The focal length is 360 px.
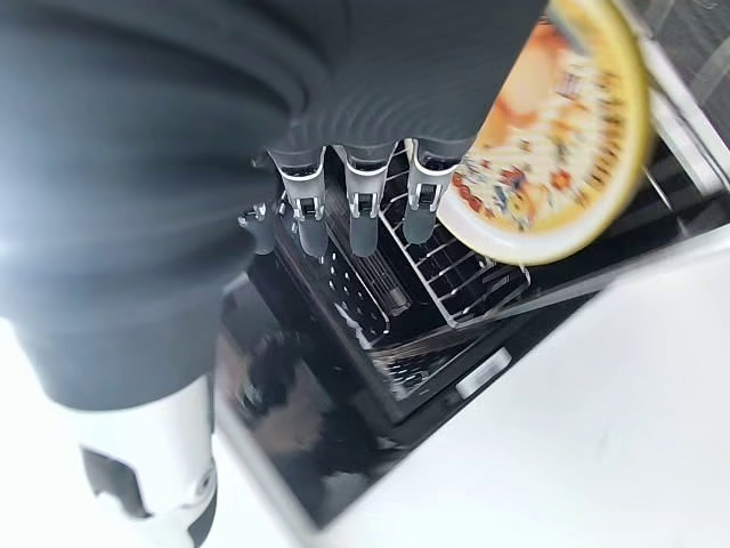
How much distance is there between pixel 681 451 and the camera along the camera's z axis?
34.8 cm

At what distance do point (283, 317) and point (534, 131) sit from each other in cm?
21.8

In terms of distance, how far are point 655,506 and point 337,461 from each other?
0.312 m

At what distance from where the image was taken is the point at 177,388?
0.064 meters

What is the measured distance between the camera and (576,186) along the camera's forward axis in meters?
0.226

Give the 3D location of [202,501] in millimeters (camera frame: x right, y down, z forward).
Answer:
(-32, 46, 79)

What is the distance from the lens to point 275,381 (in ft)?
0.925

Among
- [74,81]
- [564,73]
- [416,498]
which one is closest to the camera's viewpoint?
[74,81]

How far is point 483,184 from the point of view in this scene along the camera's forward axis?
26.4cm

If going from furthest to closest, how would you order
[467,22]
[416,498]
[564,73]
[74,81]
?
[416,498]
[564,73]
[467,22]
[74,81]

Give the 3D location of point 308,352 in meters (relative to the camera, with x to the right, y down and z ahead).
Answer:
(-0.032, 0.050, 0.296)

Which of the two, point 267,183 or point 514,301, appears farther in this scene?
point 514,301

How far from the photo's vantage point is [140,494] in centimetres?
6.9

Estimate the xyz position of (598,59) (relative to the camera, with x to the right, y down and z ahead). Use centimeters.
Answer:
(12.9, -11.9, 18.4)

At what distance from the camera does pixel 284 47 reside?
0.161 feet

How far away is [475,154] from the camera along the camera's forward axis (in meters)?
0.254

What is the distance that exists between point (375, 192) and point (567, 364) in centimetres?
30.2

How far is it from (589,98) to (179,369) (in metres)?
0.243

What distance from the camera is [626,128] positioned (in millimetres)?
195

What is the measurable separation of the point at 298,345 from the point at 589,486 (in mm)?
298

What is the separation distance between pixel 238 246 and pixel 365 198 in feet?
0.298

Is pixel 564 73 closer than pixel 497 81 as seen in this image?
No

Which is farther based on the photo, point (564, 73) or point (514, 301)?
point (514, 301)
